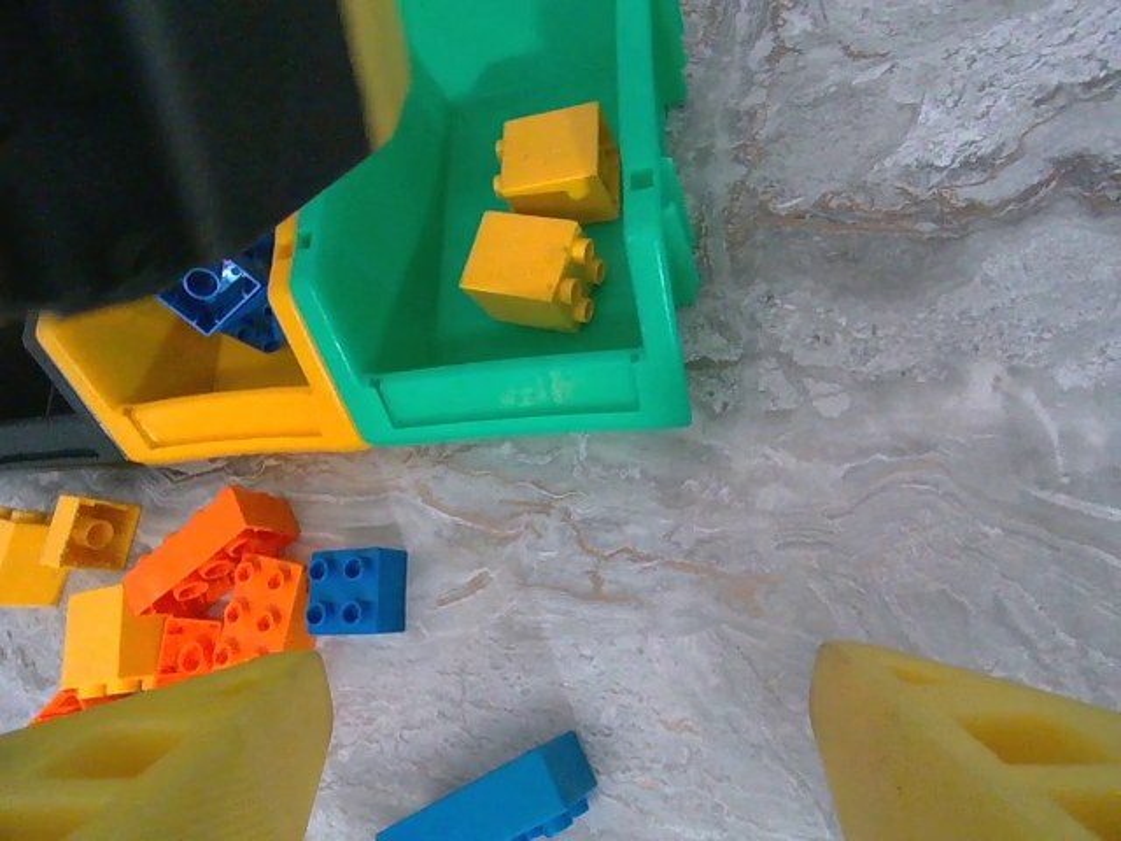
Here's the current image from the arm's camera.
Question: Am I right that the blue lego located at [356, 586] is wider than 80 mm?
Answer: No

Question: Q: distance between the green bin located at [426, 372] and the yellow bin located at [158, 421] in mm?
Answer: 129 mm

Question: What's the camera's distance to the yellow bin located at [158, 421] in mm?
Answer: 279 mm

